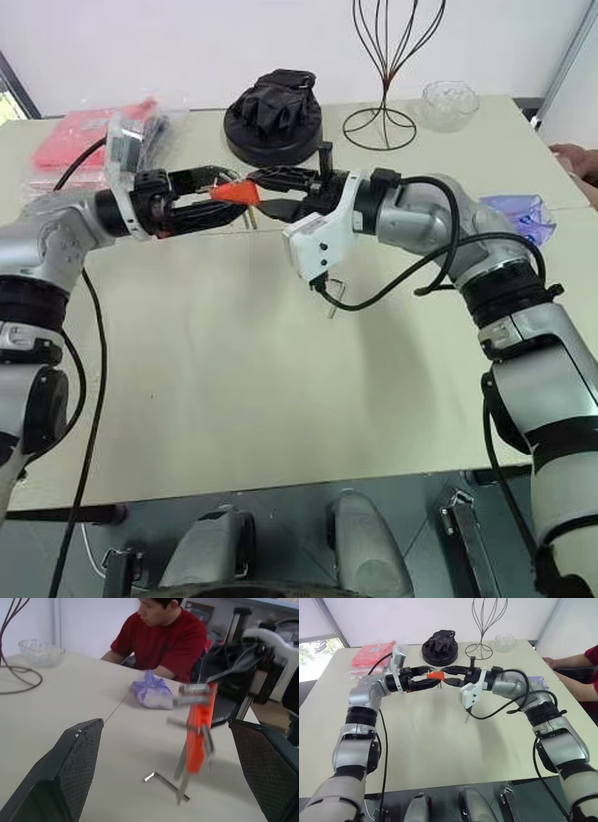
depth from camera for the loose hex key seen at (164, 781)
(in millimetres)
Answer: 279
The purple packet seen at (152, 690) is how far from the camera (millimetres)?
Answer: 447
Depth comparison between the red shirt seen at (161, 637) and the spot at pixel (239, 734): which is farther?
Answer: red shirt seen at (161, 637)
